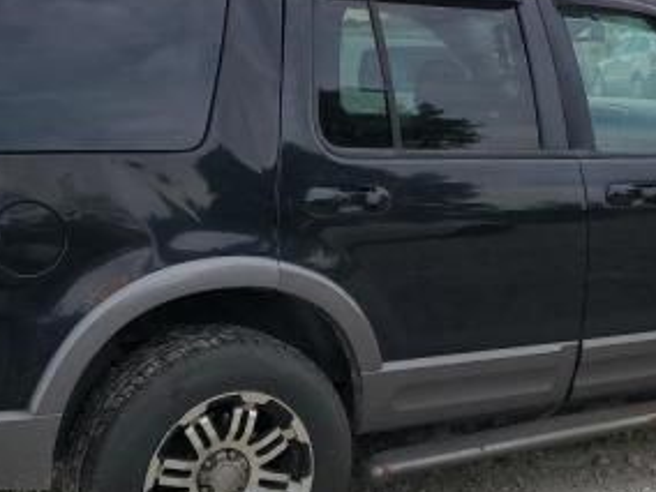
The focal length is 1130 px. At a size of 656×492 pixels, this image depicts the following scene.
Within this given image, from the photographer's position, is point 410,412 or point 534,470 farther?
point 534,470

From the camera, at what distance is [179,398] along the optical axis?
3.02 meters

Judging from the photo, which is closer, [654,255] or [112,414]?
[112,414]

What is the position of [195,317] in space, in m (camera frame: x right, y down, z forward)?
(-0.38, 0.21, 3.25)

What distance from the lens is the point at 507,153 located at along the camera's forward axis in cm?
358

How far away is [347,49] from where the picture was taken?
3.38m

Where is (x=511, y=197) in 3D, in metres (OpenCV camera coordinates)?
(0.58, -0.15, 3.53)

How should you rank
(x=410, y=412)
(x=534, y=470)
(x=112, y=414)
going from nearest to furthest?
(x=112, y=414)
(x=410, y=412)
(x=534, y=470)

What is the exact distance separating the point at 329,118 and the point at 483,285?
724 millimetres

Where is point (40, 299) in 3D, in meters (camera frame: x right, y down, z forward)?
(-0.73, 0.14, 2.91)

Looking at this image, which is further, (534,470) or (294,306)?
(534,470)

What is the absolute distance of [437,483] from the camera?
4153mm

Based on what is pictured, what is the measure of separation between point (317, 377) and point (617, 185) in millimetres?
1246

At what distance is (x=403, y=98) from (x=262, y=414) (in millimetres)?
1047

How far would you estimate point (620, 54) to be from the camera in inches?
157

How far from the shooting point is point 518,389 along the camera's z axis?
3.68 metres

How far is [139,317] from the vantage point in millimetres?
3079

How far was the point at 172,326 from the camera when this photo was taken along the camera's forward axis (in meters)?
3.21

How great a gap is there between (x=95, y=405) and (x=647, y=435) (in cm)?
253

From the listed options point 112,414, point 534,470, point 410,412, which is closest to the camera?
point 112,414

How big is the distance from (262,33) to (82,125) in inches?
23.9

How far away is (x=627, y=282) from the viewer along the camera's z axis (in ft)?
12.4

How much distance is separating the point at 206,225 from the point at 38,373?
1.92 feet
